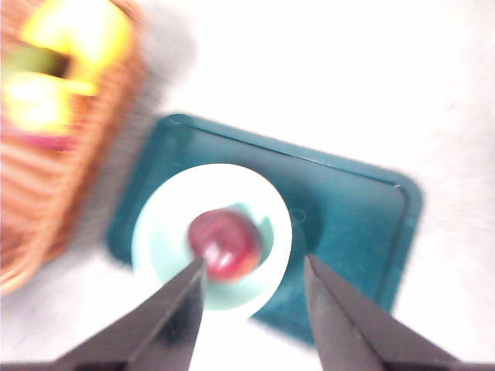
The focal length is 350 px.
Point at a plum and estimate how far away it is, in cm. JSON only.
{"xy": [222, 236], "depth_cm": 25.6}
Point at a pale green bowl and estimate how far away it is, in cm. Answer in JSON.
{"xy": [203, 188], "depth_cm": 29.9}
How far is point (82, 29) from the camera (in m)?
0.282
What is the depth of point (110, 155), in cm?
36.7
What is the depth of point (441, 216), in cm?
28.7
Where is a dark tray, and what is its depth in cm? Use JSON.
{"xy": [354, 210], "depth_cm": 29.9}
